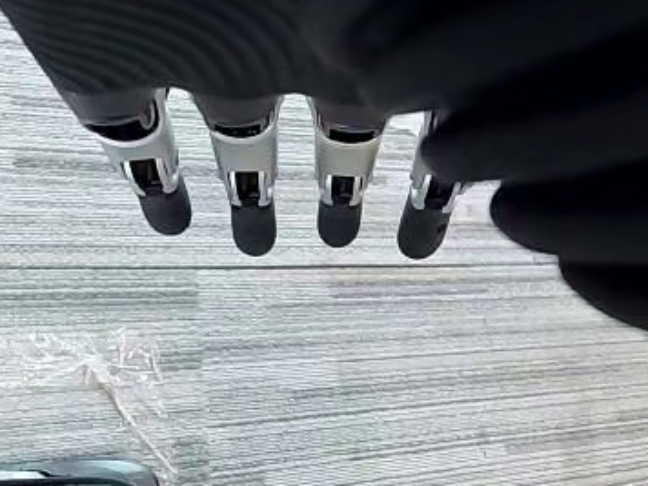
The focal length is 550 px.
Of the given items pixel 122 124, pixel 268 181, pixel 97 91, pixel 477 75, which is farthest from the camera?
pixel 268 181

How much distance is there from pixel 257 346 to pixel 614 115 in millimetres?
572

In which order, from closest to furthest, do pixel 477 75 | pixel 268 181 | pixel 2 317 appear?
pixel 477 75
pixel 268 181
pixel 2 317

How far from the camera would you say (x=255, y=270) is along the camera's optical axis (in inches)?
24.46

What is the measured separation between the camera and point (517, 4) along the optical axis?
0.055 meters

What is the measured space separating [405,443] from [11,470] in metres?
0.402

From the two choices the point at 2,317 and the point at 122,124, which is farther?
the point at 2,317

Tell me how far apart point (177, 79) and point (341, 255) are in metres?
0.565

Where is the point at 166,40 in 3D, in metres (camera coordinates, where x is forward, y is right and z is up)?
(0.081, -0.022, 0.028)

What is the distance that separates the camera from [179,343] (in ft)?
1.903

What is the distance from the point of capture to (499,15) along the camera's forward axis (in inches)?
2.21

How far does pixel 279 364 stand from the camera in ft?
1.991

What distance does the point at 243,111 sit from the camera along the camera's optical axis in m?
0.116

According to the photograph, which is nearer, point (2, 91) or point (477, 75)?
point (477, 75)

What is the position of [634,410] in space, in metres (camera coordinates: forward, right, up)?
(0.722, 0.429, -0.231)

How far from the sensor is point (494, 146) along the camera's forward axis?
69 mm

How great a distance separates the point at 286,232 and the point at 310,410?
0.205 meters

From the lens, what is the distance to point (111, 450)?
538 millimetres

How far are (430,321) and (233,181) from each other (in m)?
0.539

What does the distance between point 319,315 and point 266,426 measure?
13.6cm

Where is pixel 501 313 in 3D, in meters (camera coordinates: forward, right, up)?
(0.695, 0.230, -0.093)

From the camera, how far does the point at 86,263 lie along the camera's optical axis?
1.886 ft

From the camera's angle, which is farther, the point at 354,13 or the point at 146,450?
the point at 146,450
